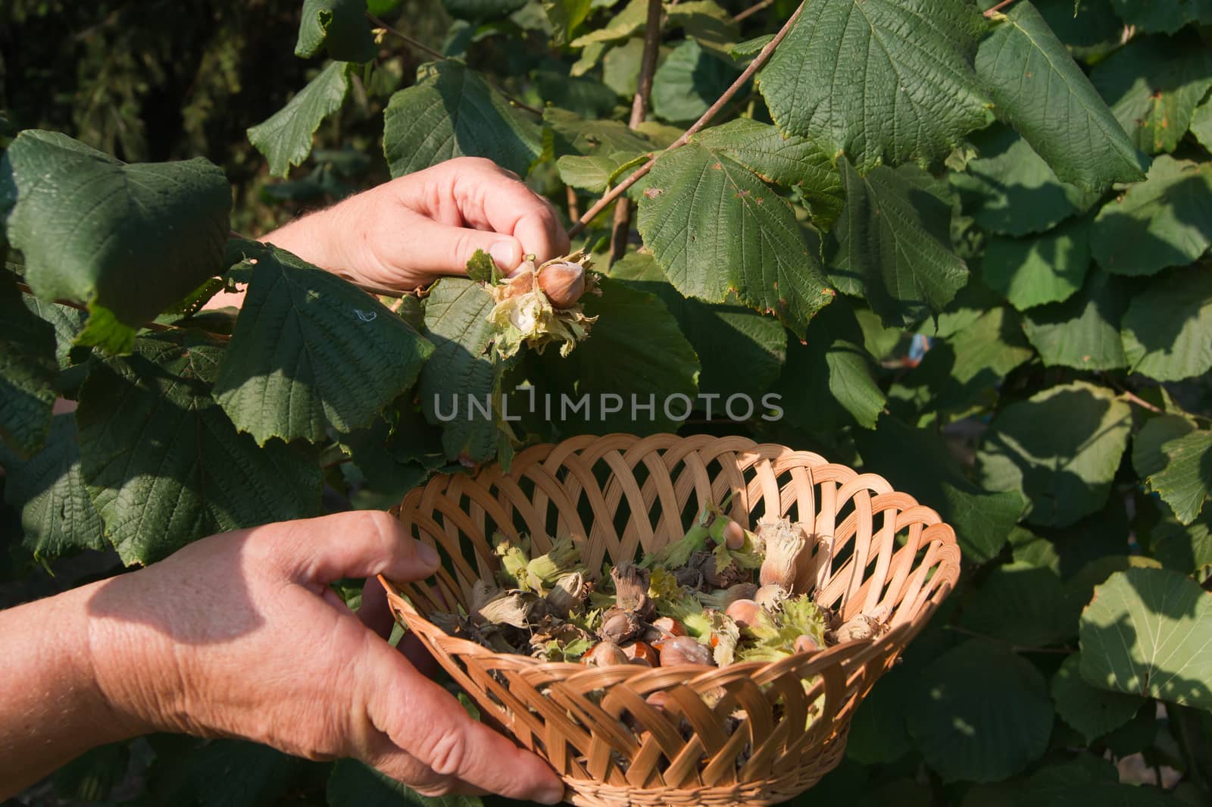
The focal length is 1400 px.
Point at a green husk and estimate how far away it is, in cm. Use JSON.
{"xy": [537, 313], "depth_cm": 55.3}
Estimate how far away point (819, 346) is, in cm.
72.7
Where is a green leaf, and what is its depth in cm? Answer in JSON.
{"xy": [179, 452], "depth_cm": 54.2}
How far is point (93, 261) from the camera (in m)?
0.452
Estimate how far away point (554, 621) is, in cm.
58.7
